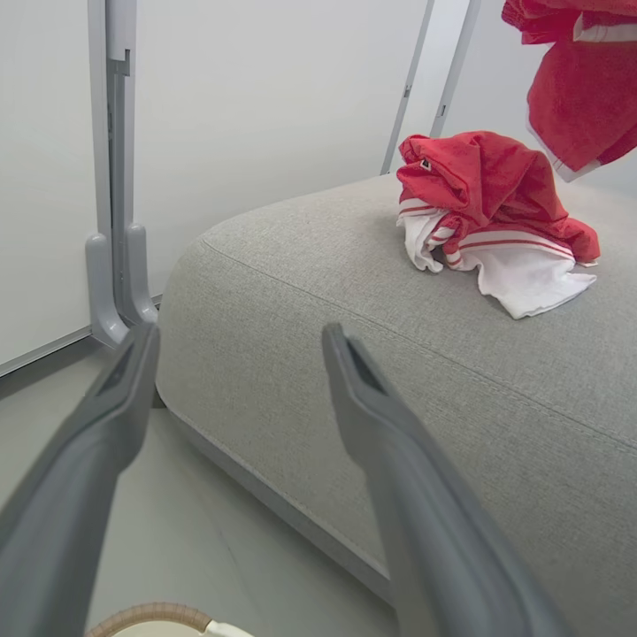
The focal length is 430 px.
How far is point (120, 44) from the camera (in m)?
0.582
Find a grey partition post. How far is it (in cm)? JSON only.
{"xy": [114, 177], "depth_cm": 66.9}
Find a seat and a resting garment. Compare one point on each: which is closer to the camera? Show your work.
Seat: at (484, 398), depth ≈ 30.8 cm
Resting garment: at (484, 194), depth ≈ 38.1 cm
Compare the depths: 30.8 < 38.1
Closer: seat
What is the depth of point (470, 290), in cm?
37.5
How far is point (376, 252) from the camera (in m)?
0.424
